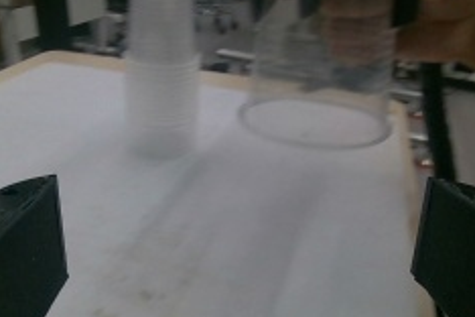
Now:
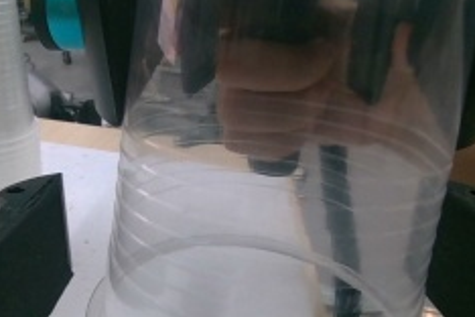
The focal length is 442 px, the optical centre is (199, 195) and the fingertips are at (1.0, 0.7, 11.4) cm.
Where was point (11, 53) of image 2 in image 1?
[186, 2]
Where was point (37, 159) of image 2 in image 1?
[196, 88]
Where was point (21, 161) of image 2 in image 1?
[185, 83]
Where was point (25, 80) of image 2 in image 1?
[191, 22]
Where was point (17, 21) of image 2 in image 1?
out of view
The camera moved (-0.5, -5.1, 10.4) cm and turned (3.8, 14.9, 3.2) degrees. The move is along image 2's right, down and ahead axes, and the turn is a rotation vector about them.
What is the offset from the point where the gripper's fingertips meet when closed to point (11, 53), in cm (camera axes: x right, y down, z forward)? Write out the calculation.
Match in image 1: (186, 2)
Lens distortion: small
With the camera's turn undone = (186, 2) rotated by (-3.8, -14.9, -3.2) degrees = (59, 33)
Shift in x = 59 - 11 = 48 px
Pixels from centre = 59 - 199 = -140 px
Depth = (focal length * move right - pixels from centre * move ahead) / shift = (442 * (-0.5) - (-140) * 10.4) / 48 = (-221 - (-1456)) / 48 = 1235 / 48 = 25.7 cm
Right of the camera = (x - centre x) * depth / focal length = (11 - 199) * 25.7 / 442 = -10.9 cm
Down from the camera = (y - centre y) * depth / focal length = (53 - 195) * 25.7 / 442 = -8.3 cm
Offset = (right, down, depth) - fingertips = (-10.9, -8.3, 25.7) - (1.0, 0.7, 11.4) = (-11.9, -9.0, 14.3) cm
Between the fingers? no
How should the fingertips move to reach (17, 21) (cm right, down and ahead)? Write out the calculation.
Match in image 1: out of view, so can't triangulate
Depth by eye: about 26.0 cm
Right of the camera = (x - centre x) * depth / focal length = (17 - 199) * 26.0 / 442 = -10.7 cm
Down from the camera = (y - centre y) * depth / focal length = (21 - 195) * 26.0 / 442 = -10.2 cm
Offset = (right, down, depth) - fingertips = (-10.7, -10.2, 26.0) - (1.0, 0.7, 11.4) = (-11.7, -10.9, 14.6) cm
Between the fingers? no
